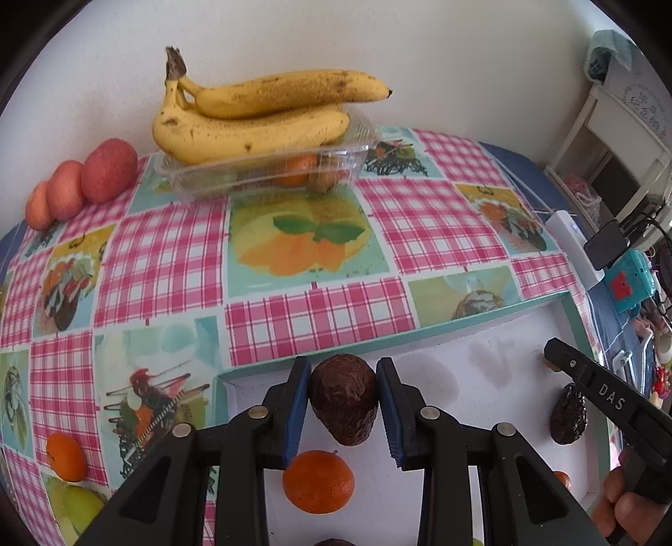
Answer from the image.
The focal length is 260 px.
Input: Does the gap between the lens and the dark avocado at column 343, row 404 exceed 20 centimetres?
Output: No
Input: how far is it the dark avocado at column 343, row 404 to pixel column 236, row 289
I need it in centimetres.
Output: 10.9 centimetres
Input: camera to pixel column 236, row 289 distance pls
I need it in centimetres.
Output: 16.4 centimetres
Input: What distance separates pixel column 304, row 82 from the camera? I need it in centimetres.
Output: 16.1 centimetres
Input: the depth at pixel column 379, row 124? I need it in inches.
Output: 12.0 inches
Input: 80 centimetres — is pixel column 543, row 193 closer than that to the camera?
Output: Yes
